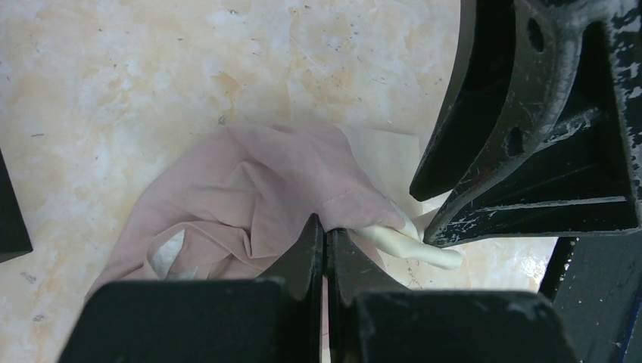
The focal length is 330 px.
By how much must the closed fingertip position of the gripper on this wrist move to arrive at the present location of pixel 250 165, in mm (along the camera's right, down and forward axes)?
(-44, -28, 41)

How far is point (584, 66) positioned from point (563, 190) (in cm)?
5.4

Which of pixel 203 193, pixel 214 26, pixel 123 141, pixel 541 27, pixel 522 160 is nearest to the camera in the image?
pixel 541 27

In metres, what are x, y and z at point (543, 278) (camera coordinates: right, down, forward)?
(0.165, 0.074, 0.246)

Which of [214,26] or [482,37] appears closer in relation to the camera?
[482,37]

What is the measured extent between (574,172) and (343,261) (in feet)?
0.287

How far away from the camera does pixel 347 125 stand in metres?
0.241

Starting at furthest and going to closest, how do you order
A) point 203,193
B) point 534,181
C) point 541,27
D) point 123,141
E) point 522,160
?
1. point 123,141
2. point 203,193
3. point 534,181
4. point 522,160
5. point 541,27

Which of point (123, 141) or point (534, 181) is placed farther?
point (123, 141)

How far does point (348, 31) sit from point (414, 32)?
54 mm

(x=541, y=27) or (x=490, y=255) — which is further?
(x=490, y=255)

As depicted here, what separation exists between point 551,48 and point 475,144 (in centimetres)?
9.0

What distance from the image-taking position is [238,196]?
0.199 metres

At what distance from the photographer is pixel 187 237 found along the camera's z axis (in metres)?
0.199

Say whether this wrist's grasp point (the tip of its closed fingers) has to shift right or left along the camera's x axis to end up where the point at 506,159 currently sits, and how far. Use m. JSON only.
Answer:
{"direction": "right", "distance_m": 0.055}

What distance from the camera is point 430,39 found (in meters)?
0.263

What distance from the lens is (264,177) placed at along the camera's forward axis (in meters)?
0.187

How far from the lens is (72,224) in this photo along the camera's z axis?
0.208m

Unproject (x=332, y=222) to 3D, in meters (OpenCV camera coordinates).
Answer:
(0.002, 0.015, 0.122)

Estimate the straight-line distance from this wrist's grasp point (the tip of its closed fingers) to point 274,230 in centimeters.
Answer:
5.5

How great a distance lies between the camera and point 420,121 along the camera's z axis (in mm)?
251

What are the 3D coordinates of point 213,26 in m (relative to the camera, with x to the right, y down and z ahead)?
(-0.084, -0.115, 0.241)

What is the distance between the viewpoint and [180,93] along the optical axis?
0.230 metres

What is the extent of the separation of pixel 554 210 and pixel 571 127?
6.0cm

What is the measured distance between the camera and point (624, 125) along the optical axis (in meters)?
0.076

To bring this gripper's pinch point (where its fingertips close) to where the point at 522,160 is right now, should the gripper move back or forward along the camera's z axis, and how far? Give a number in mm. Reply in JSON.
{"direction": "back", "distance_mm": 54}

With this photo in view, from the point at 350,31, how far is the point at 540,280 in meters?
0.239
